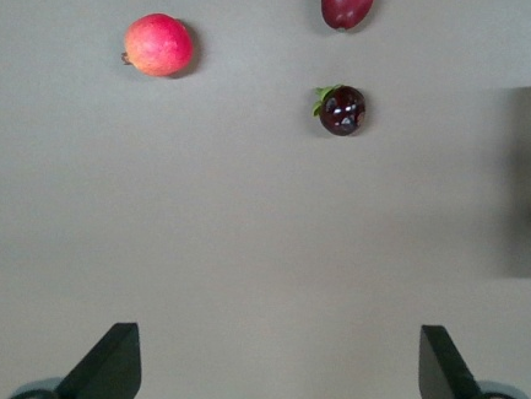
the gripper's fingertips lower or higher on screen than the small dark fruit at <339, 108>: lower
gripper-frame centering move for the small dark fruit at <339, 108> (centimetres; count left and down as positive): (-4.5, -9.9)
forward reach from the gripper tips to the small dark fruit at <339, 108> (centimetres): 41.5
